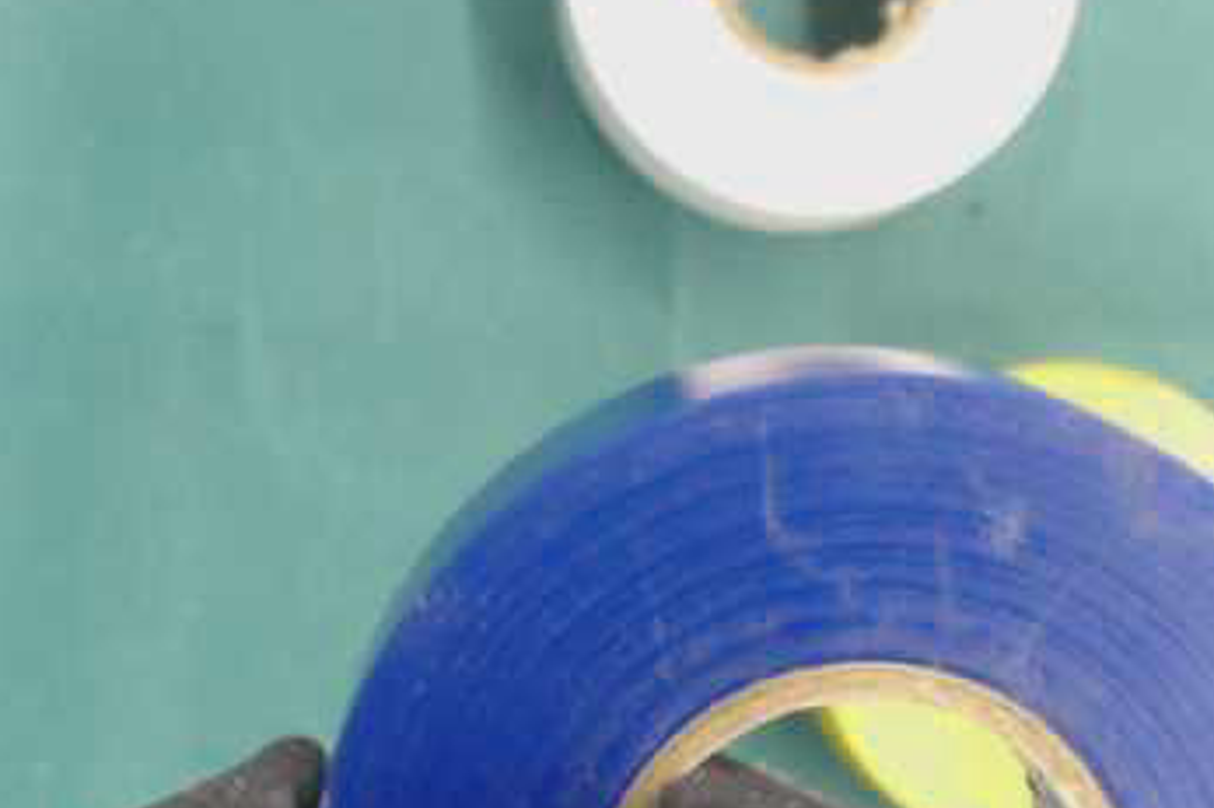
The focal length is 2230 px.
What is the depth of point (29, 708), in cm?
34.5
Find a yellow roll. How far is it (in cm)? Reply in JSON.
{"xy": [942, 767], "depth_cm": 33.3}
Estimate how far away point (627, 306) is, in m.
0.34
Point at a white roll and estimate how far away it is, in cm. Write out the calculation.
Pixel: (771, 138)
Edge pixels: (572, 62), (1058, 62)
Apparent size = 1058 - 572 = 486 px
Real size: about 7.1 cm
Distance = focal length * real size / apparent size = 2230 * 7.1 / 486 = 32.6 cm
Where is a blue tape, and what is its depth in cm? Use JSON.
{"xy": [746, 522], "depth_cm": 13.9}
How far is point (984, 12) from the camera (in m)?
0.33
